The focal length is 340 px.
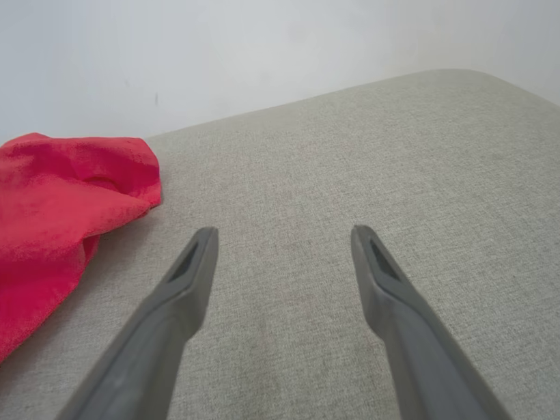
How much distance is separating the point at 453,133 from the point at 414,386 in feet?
0.83

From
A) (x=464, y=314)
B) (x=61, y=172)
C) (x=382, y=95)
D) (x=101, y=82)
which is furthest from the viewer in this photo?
(x=101, y=82)

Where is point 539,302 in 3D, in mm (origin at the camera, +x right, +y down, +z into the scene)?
(123, 44, 152)

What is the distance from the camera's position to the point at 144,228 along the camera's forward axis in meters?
0.24

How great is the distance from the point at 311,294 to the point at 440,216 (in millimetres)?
93

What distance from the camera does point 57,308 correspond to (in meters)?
0.20

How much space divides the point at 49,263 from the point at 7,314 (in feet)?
0.10

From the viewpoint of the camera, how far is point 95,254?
0.752 feet

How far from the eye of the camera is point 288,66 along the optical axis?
511 mm

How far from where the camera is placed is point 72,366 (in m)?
0.17

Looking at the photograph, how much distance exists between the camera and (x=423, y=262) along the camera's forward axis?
179mm

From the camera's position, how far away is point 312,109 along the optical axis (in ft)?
1.18

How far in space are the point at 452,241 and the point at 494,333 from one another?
54 millimetres

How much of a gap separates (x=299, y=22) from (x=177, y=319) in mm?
499

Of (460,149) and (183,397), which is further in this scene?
(460,149)

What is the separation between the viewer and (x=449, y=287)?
6.52 inches

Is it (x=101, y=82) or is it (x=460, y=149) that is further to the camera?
(x=101, y=82)

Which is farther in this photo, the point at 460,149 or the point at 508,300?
the point at 460,149

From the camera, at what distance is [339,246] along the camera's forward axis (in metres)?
0.20

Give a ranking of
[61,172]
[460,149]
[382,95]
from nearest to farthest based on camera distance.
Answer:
[61,172]
[460,149]
[382,95]

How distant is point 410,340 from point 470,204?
165mm

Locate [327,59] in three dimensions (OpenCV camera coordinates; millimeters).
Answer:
(74, -233, 510)

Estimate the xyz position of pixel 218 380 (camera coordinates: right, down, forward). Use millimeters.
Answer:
(-27, 77, 155)
